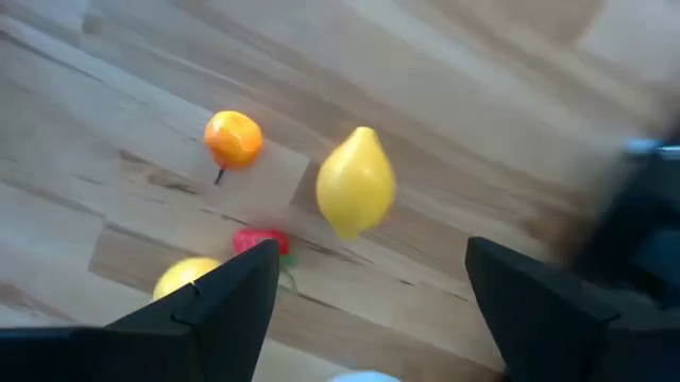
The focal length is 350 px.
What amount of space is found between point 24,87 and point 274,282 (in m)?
0.21

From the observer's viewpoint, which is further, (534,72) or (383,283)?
(383,283)

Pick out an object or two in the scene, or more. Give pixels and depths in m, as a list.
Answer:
- lemon (356, 194): 0.184 m

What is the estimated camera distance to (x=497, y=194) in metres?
0.23

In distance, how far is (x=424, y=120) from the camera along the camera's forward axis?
0.21 m

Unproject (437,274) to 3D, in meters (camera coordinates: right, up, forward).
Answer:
(0.062, -0.057, 0.241)

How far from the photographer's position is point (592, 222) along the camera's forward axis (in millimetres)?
235

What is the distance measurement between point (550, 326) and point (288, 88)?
0.18 meters

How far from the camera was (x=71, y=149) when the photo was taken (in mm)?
205

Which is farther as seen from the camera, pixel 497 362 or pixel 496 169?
pixel 497 362

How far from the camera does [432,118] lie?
0.21m

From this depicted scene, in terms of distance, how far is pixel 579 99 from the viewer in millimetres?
211

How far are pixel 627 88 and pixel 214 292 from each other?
0.26 meters

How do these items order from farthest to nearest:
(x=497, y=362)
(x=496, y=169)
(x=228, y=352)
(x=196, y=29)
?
1. (x=497, y=362)
2. (x=496, y=169)
3. (x=196, y=29)
4. (x=228, y=352)

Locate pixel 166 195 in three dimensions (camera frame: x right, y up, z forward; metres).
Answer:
(-0.115, -0.002, 0.216)

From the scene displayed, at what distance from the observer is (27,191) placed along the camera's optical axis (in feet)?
0.69

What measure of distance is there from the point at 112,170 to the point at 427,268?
0.21 m

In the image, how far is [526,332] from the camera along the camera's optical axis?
3.07 inches
